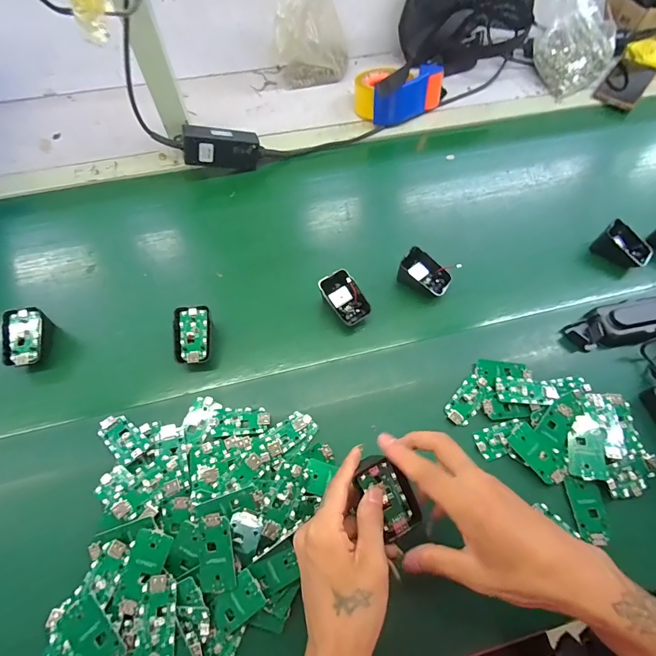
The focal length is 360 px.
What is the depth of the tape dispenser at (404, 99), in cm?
65.7
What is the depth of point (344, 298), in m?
0.435
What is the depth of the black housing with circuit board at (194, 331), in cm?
43.3
